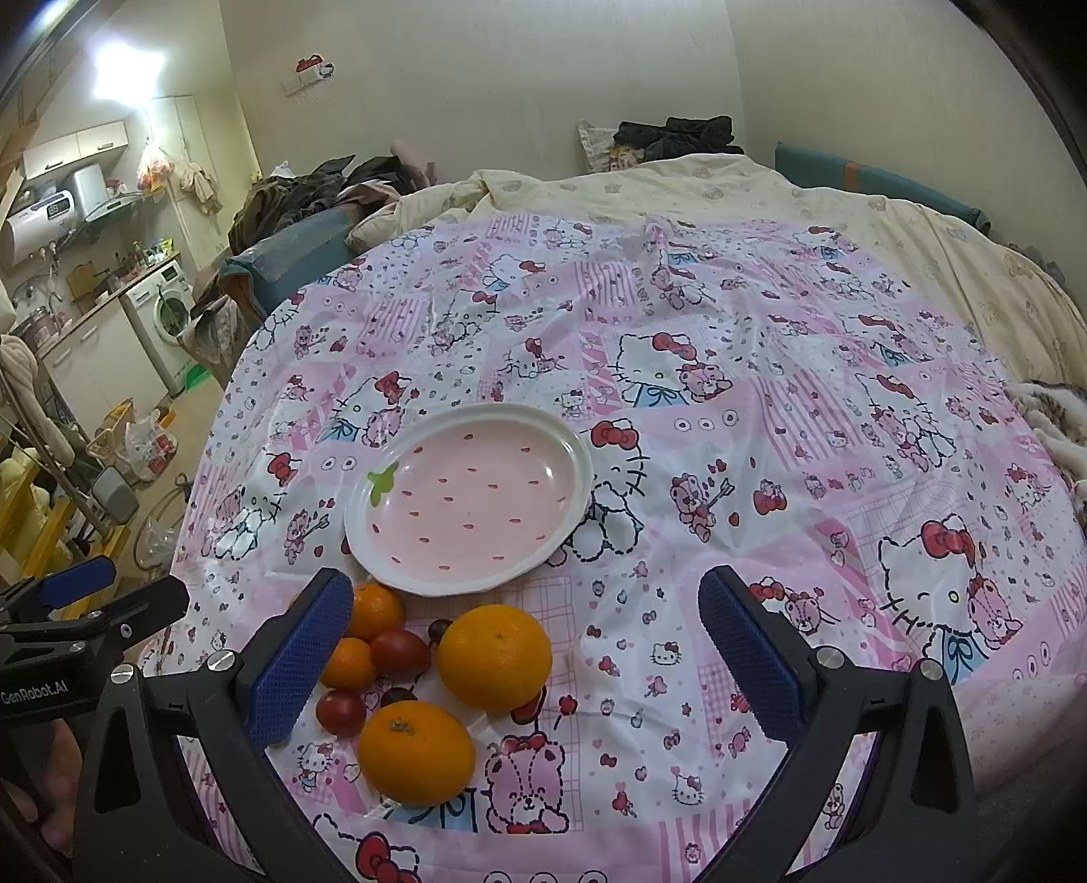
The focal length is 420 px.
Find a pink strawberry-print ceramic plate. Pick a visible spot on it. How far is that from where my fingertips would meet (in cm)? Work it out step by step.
Where the fingertips would meet: at (530, 568), depth ≈ 12.9 cm
Pink strawberry-print ceramic plate: at (473, 494), depth ≈ 34.7 cm
Ahead = object depth − fingertip depth = 34.7 − 12.9 = 21.8 cm
Right of the fingertips ≈ -4.5 cm
Down from the fingertips ≈ -0.2 cm
Distance = √(ahead² + right² + down²) = √(21.8² + (-4.5)² + (-0.2)²) = 22.3 cm
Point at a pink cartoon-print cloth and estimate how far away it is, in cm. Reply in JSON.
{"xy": [779, 415], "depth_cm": 32.1}
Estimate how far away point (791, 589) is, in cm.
21.9
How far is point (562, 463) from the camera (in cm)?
33.9
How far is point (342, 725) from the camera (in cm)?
19.5
